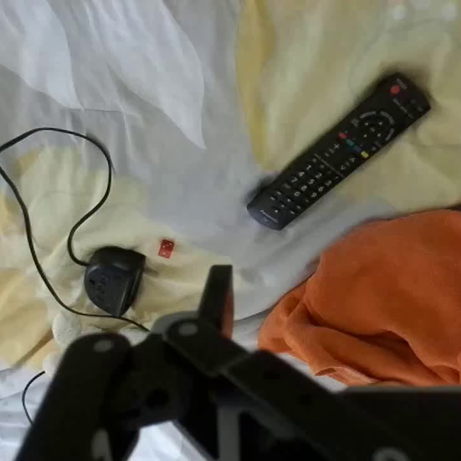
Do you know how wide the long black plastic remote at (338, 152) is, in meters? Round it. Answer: 0.05 m.
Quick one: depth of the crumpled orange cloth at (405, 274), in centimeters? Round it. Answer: 45 cm.
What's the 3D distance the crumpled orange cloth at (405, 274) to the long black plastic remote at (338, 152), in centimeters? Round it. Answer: 14 cm.
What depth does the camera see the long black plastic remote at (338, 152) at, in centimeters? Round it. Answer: 46 cm.
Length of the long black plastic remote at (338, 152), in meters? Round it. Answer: 0.21 m.
